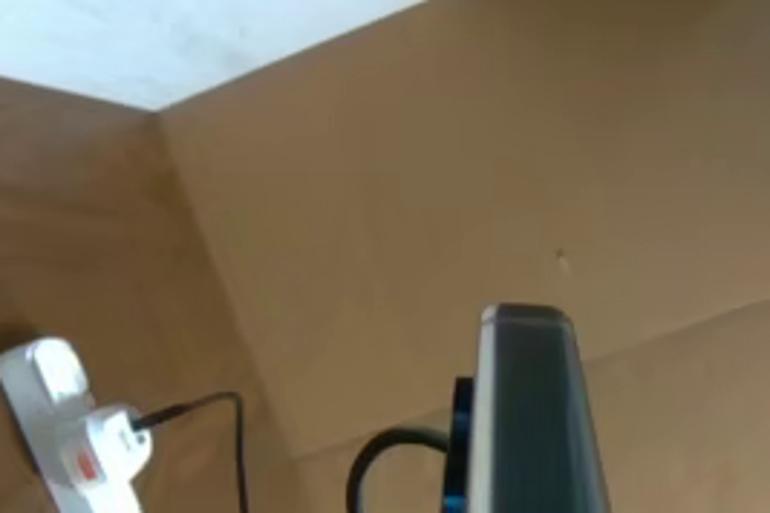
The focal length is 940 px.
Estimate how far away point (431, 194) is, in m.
0.987
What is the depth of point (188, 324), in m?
0.915
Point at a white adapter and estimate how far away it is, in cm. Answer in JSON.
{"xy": [85, 445], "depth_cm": 59.3}
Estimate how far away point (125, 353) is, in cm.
77.8
